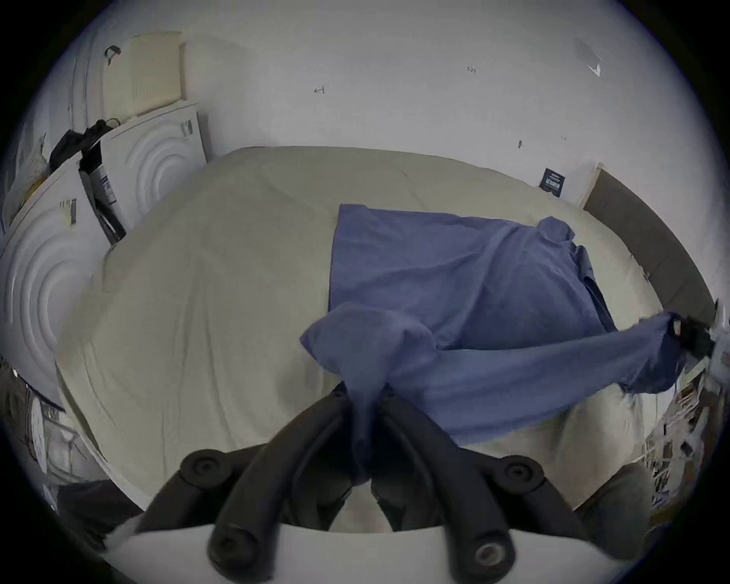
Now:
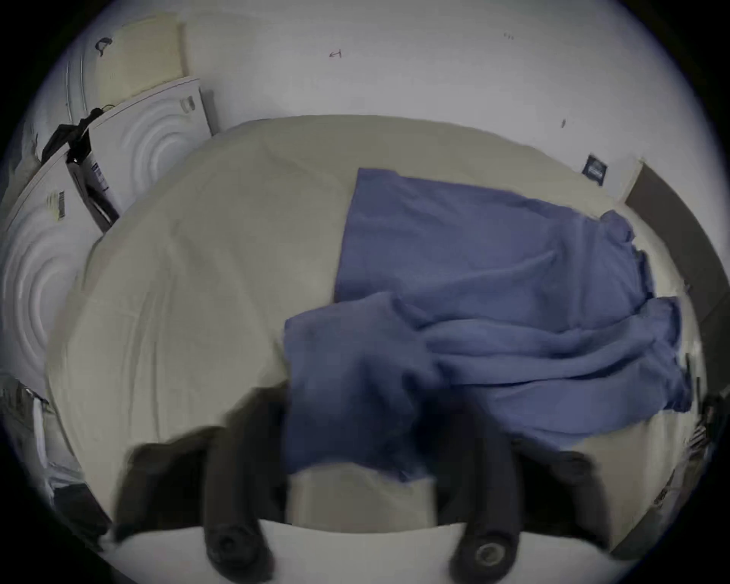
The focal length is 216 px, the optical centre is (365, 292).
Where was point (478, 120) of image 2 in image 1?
[442, 148]
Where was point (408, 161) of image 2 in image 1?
[375, 196]
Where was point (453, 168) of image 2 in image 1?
[409, 199]
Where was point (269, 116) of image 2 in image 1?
[259, 144]
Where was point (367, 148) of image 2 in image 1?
[345, 184]
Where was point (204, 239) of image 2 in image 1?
[234, 251]
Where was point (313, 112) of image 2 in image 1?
[298, 143]
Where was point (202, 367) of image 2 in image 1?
[249, 326]
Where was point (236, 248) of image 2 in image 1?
[262, 258]
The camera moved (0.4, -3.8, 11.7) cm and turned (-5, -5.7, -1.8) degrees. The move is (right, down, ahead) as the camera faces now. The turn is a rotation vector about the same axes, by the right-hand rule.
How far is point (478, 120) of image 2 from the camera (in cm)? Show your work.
Match in image 1: (442, 148)
Lens distortion: too large to triangulate
Depth ≈ 59.8 cm
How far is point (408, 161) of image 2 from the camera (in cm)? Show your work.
Match in image 1: (375, 196)
Lens distortion: too large to triangulate
Depth ≈ 29.1 cm
